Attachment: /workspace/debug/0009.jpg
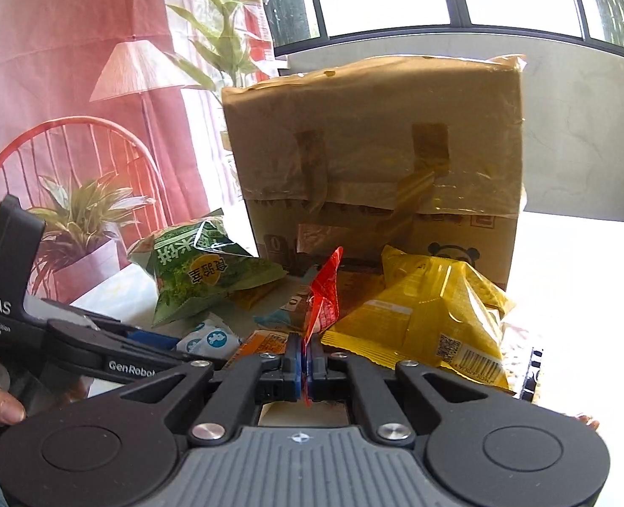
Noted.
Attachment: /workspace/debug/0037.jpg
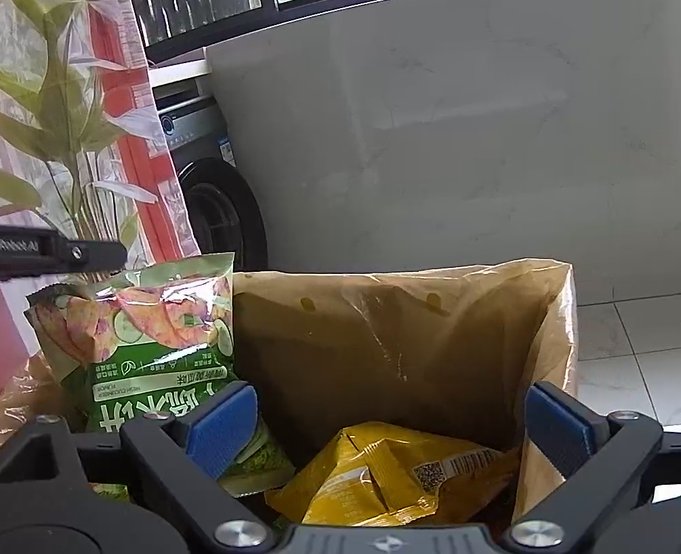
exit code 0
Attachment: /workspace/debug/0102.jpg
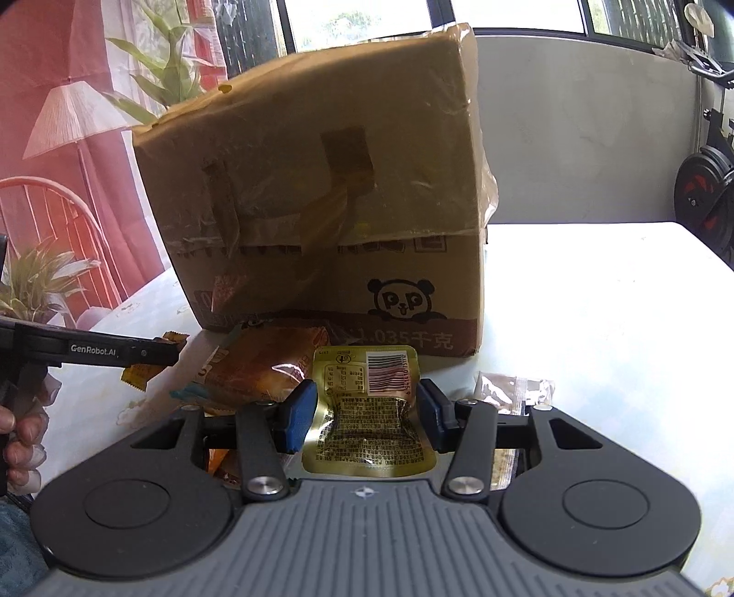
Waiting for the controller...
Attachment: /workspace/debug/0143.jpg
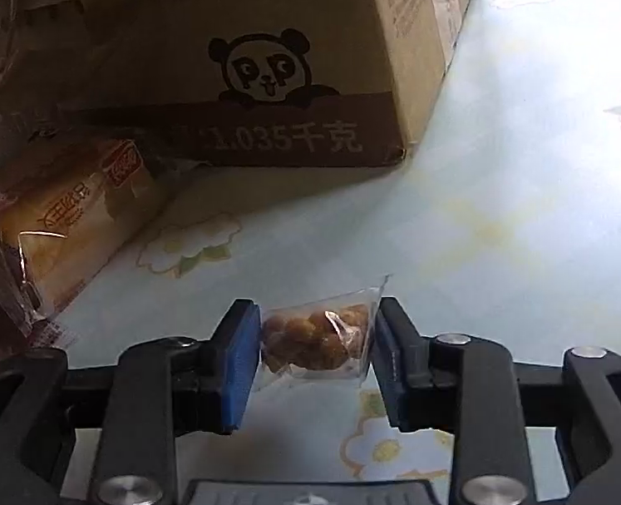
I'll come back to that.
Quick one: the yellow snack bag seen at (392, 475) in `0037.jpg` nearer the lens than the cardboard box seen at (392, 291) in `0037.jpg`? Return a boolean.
true
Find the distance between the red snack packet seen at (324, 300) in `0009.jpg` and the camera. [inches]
5
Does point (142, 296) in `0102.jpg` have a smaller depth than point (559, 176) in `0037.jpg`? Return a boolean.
true
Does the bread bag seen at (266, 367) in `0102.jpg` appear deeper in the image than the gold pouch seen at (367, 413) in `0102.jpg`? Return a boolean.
true
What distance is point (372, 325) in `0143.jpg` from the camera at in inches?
5
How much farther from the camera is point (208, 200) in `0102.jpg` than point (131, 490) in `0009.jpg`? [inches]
8
